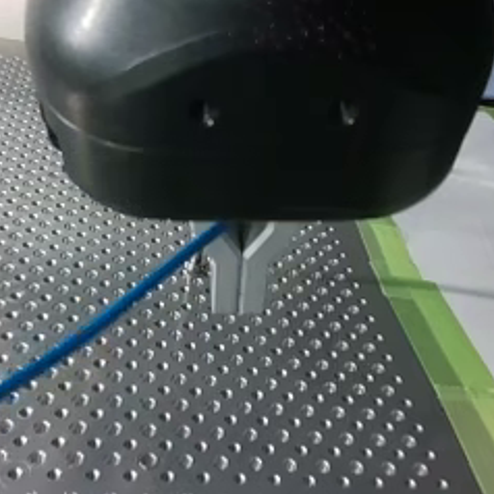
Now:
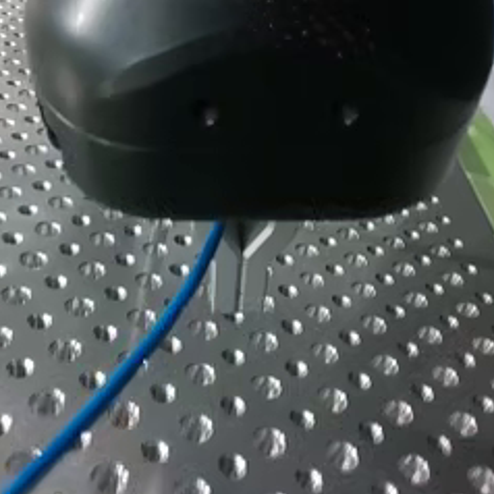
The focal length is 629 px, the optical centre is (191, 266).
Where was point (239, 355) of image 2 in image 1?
[250, 348]
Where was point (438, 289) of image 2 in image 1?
[339, 300]
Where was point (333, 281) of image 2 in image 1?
[287, 303]
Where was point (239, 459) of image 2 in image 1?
[259, 392]
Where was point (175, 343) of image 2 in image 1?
[221, 346]
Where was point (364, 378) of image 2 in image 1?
[306, 352]
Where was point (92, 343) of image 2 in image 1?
[186, 351]
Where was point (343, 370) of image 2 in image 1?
[296, 349]
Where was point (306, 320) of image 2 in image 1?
[277, 327]
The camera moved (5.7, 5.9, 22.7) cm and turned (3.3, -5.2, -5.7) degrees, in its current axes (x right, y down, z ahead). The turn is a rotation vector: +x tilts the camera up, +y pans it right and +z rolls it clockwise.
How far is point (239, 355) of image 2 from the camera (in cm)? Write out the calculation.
Same point in image 1: (250, 348)
Lens distortion: small
With the camera's turn undone = (250, 348) rotated by (-3.3, 5.2, 5.7) degrees = (299, 395)
Disparity in x = 299 − 239 = 60 px
Pixels from centre = 299 − 191 = 108 px
Depth = (focal length × move right − pixels from centre × move ahead) / disparity = (629 × 5.7 − 108 × 22.7) / 60 = (3585.3 − 2451.6) / 60 = 1133.7 / 60 = 18.9 cm
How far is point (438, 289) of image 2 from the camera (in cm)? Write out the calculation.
Same point in image 1: (339, 300)
Lens distortion: small
With the camera's turn undone = (339, 300) rotated by (-3.3, 5.2, 5.7) degrees = (396, 356)
Disparity in y = 356 − 289 = 67 px
Pixels from centre = 356 − 266 = 90 px
Depth = (focal length × move down − pixels from centre × move ahead) / disparity = (629 × 5.9 − 90 × 22.7) / 67 = (3711.1 − 2043) / 67 = 1668.1 / 67 = 24.9 cm
